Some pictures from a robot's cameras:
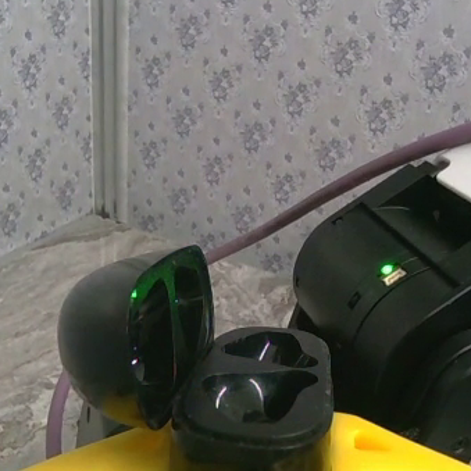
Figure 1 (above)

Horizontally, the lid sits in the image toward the left.
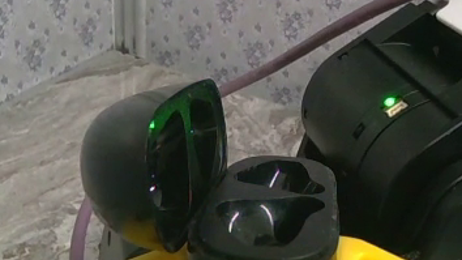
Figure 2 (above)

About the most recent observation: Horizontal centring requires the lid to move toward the right.
